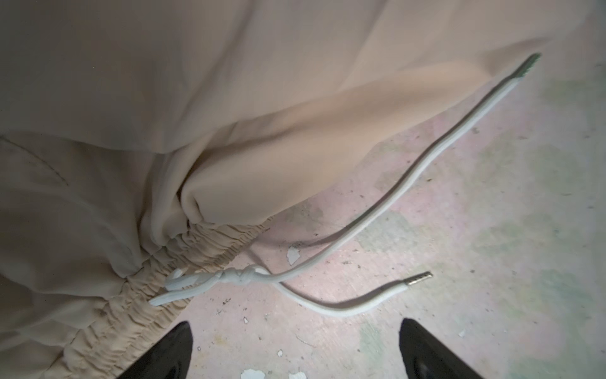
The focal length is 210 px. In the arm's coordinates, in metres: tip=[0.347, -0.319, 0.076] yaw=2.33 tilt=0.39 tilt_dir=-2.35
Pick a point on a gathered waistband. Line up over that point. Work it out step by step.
Gathered waistband: pixel (196, 249)
Going straight down, the gripper lands at: (294, 273)
Offset right in the image ≈ -0.067 m
Offset up in the image ≈ 0.018 m
Image right, in the arm's axes = (cos(yaw), sin(yaw)) = (cos(2.33), sin(2.33)) = (-0.688, 0.725)
Image up, in the arm's axes = (-sin(yaw), cos(yaw)) = (-0.725, -0.688)
Move = offset right × image right + offset up × image up = -0.067 × (-0.688, 0.725) + 0.018 × (-0.725, -0.688) = (0.033, -0.061) m
New position = tip + move = (0.347, -0.319) + (0.033, -0.061) = (0.380, -0.380) m
Length of the move = √(0.033² + (-0.061)²) = 0.069 m
Lined up to begin with (within 0.02 m)? 0.069 ≥ 0.02, so no
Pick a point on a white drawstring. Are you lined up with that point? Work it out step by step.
White drawstring: pixel (360, 226)
Going straight down, the gripper lands at: (294, 273)
Offset right in the image ≈ 0.046 m
Offset up in the image ≈ 0.032 m
Image right, in the arm's axes = (cos(yaw), sin(yaw)) = (cos(2.33), sin(2.33)) = (-0.688, 0.725)
Image up, in the arm's axes = (-sin(yaw), cos(yaw)) = (-0.725, -0.688)
Move = offset right × image right + offset up × image up = 0.046 × (-0.688, 0.725) + 0.032 × (-0.725, -0.688) = (-0.055, 0.011) m
New position = tip + move = (0.347, -0.319) + (-0.055, 0.011) = (0.292, -0.308) m
Length of the move = √((-0.055)² + 0.011²) = 0.056 m
Lined up (within 0.02 m)? 0.056 ≥ 0.02, so no
